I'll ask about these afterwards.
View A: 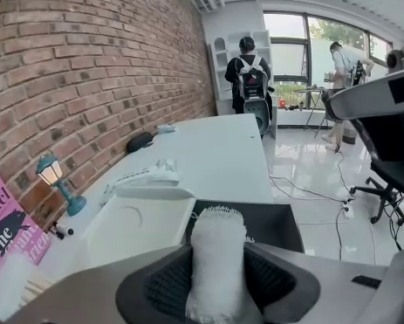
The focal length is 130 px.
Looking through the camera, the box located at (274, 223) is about 14 cm away.
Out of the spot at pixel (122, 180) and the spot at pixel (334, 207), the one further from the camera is the spot at pixel (334, 207).
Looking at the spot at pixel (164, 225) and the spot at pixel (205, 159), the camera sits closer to the spot at pixel (164, 225).
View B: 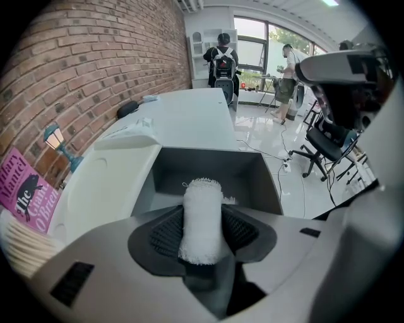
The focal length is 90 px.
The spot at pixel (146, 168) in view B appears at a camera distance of 8 cm.
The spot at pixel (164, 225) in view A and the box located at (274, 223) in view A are 14 cm apart.
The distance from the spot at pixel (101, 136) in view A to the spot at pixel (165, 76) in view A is 75 cm.
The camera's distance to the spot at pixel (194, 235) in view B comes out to 7 cm.
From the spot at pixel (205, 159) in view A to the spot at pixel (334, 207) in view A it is 130 cm.
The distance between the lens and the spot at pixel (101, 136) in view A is 50 cm.
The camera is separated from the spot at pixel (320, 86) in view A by 189 cm.
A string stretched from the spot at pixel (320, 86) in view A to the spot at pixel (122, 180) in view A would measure 338 cm.
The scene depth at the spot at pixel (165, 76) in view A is 97 cm.
